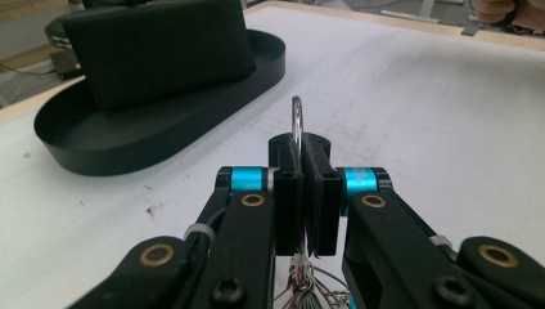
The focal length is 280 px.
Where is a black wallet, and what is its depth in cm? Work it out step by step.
Pixel: (156, 50)
Endpoints: (81, 64), (245, 25)
Size in the image = √((245 - 81)² + (64 - 25)²) = 169 px
Actual size ≈ 18.4 cm
Depth = focal length × actual size / size in the image = 280 × 18.4 / 169 = 30.5 cm
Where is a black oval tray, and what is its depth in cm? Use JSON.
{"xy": [147, 139], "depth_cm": 22.9}
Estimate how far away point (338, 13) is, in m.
0.56
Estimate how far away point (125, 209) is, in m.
0.21
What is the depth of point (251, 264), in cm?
5.3
